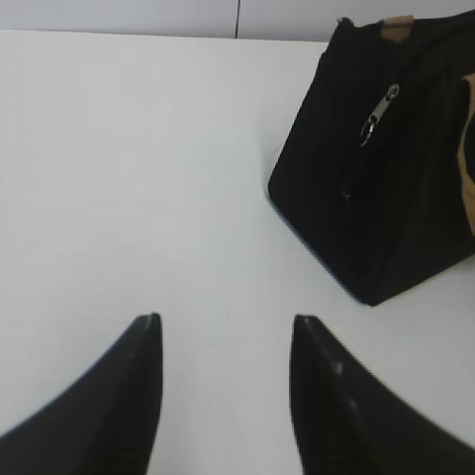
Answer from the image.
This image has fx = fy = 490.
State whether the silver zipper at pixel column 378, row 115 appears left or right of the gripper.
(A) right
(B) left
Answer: (A) right
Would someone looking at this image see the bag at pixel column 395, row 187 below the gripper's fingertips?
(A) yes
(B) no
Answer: (B) no
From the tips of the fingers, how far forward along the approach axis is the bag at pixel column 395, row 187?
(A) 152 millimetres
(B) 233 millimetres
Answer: (B) 233 millimetres
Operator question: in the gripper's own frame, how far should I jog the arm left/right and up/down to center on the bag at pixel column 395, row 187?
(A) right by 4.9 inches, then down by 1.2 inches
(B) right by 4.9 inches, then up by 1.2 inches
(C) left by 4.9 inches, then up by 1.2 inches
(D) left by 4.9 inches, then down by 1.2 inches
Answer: (A) right by 4.9 inches, then down by 1.2 inches
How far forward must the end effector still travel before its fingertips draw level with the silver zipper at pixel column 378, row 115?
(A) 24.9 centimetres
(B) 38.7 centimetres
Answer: (A) 24.9 centimetres
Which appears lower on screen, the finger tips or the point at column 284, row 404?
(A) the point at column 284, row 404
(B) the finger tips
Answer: (A) the point at column 284, row 404
